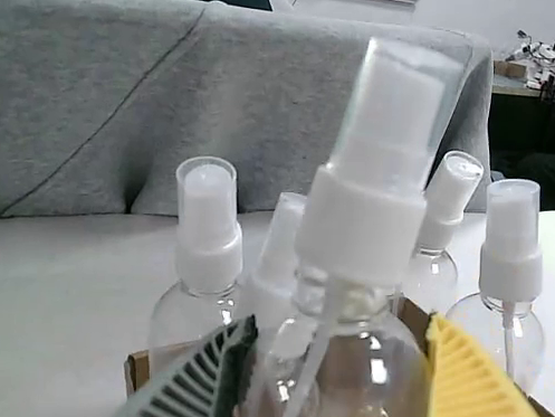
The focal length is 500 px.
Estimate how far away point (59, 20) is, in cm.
23.2
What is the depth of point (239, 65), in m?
0.280
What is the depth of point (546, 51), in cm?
155.2
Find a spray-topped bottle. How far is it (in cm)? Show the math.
Position in the image: (431, 277)
Endpoints: (425, 310), (459, 151)
Size in pixels = √((459 - 425)² + (310 - 151)²) = 163 px
Real size ≈ 7.4 cm
Depth = focal length · real size / size in pixels = 500 · 7.4 / 163 = 22.7 cm
